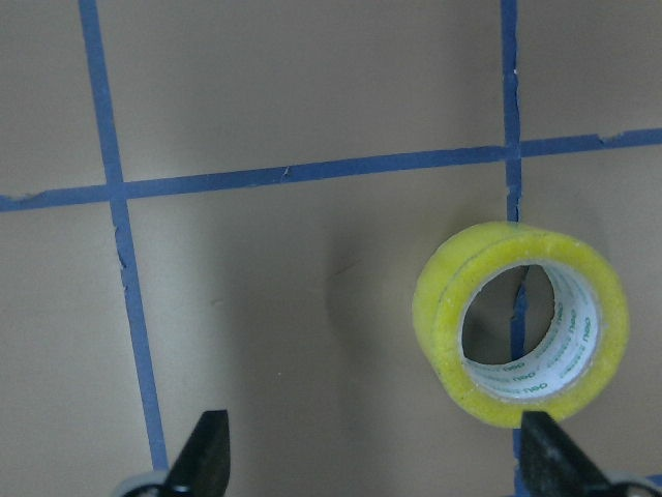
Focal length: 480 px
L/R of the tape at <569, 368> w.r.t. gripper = right
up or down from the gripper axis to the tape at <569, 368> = down
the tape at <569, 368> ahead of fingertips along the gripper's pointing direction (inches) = 4.7
